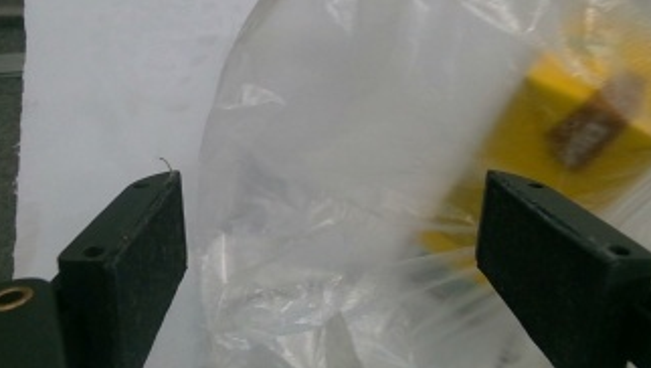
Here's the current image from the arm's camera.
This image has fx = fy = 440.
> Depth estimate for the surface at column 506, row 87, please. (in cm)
13.1 cm from the camera.
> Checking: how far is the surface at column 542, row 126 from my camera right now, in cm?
About 13.2 cm from the camera.
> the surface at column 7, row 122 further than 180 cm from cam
nope
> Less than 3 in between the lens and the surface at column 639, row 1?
nope
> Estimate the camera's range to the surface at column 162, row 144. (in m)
Somewhere near 0.221 m.
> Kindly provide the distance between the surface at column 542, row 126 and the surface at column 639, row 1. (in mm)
I get 40 mm.
